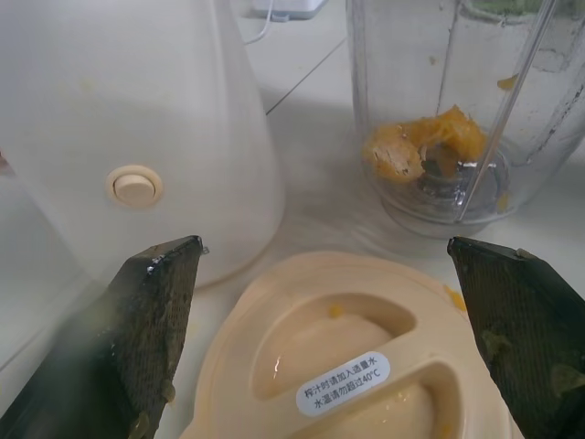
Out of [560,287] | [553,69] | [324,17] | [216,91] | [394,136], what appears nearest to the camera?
[560,287]

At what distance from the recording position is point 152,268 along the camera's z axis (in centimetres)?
7.1

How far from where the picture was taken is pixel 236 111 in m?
0.159

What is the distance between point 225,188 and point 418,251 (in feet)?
0.370

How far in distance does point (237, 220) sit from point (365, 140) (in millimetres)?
84

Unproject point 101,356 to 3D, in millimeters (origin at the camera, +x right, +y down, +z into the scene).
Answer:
(-29, 21, 55)

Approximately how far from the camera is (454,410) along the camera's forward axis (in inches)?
5.20

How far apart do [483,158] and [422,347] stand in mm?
84

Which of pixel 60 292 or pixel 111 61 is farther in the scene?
pixel 60 292

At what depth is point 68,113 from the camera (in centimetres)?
12.6

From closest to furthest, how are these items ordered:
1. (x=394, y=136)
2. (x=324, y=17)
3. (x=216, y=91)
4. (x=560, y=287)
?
(x=560, y=287) < (x=216, y=91) < (x=394, y=136) < (x=324, y=17)

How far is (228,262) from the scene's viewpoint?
19.3 cm

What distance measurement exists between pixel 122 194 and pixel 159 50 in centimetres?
5.9

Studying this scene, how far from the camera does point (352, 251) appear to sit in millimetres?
206

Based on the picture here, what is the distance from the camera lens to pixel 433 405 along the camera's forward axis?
0.456 feet

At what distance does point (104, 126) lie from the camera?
0.426 feet

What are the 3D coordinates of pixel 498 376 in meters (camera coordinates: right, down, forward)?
(0.045, 0.034, 0.076)

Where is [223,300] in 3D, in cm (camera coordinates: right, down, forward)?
(-3.7, 4.4, 19.5)

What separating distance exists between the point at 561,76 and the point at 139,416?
153 millimetres

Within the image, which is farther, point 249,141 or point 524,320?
point 249,141

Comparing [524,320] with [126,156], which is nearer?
[524,320]

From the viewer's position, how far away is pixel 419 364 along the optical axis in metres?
0.143

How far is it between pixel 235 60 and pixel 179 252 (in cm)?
10.4
